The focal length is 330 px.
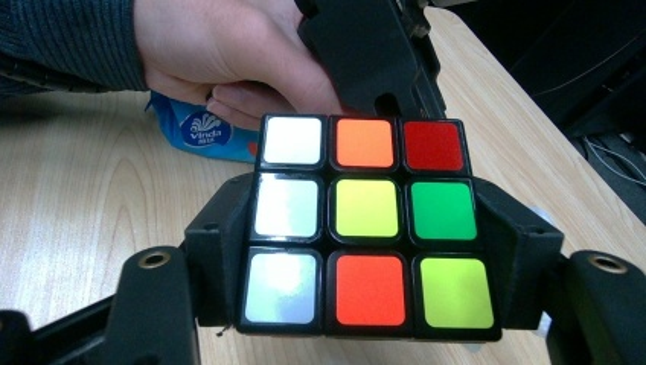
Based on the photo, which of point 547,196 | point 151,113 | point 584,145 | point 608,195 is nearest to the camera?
point 151,113

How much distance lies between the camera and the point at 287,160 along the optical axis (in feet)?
0.30

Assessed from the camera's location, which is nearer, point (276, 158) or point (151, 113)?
point (276, 158)

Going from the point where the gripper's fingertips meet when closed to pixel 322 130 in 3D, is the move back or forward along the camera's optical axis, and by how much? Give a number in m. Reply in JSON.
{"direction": "back", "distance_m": 0.019}

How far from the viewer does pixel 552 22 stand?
3.662 ft

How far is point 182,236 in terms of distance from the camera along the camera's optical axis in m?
0.21

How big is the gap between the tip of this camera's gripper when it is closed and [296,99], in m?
0.05

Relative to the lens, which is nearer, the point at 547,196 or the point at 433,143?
the point at 433,143

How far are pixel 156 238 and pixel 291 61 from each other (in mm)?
141

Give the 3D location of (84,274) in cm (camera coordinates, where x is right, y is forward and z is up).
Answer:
(-12.9, 17.8, -5.0)

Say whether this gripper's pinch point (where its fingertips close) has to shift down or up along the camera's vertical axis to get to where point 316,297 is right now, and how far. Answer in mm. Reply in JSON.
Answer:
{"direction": "down", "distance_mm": 19}

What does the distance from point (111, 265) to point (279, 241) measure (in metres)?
0.15

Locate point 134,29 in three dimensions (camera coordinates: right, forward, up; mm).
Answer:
(-80, 141, 65)

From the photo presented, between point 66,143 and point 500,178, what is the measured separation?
0.36 metres

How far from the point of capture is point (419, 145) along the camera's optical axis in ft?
0.30

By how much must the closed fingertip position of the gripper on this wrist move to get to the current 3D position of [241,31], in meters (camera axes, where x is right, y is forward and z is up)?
(-0.040, 0.014, 0.064)

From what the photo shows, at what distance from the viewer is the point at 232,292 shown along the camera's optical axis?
7.4 centimetres

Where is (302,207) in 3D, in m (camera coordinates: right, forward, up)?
(-0.005, 0.085, -0.007)

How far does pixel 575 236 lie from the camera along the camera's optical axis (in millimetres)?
305

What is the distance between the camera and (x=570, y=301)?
0.06 m

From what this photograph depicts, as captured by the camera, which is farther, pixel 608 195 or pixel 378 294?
pixel 608 195

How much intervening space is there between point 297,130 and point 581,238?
334mm

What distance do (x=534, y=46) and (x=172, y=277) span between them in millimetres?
1459

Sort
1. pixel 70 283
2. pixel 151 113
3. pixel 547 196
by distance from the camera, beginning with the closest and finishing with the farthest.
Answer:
pixel 70 283
pixel 151 113
pixel 547 196

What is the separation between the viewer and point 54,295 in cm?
16.8

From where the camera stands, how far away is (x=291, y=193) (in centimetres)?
8.7

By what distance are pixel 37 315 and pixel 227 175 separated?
12.8 centimetres
